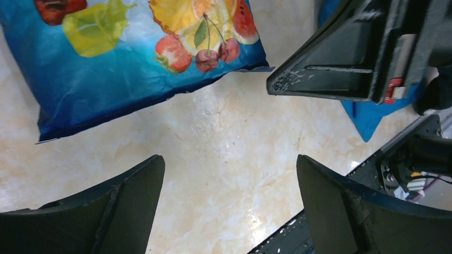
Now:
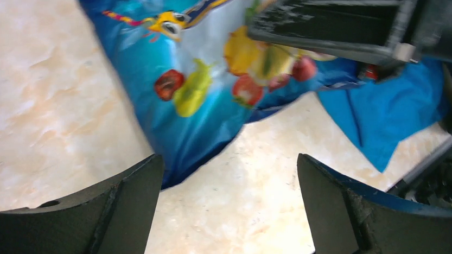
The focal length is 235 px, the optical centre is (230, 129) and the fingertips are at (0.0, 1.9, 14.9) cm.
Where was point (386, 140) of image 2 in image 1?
[374, 114]
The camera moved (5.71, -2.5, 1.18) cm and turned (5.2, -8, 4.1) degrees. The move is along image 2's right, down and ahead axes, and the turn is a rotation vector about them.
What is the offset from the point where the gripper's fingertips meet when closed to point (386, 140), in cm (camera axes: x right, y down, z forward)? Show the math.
Match in image 1: (374, 114)
Lens distortion: small
With the camera's turn undone = (374, 114) rotated by (-5.2, 8, -4.1) degrees = (422, 122)
Shift in x = 422 - 386 = 36 px
Pixels from centre = 422 - 230 = 192 px
Depth = (focal length * move right - pixels from centre * move ahead) / shift = (235 * 5.71 - 192 * 1.18) / 36 = (1341.85 - 226.56) / 36 = 1115.29 / 36 = 31.0 cm
Right of the camera: about 20.9 cm
Down from the camera: about 1.4 cm
Offset = (right, down, depth) - fingertips = (20.9, 1.4, 31.0) - (0.0, 1.9, 14.9) = (20.9, -0.5, 16.1) cm
If I closed now, would that point be between the fingertips? no
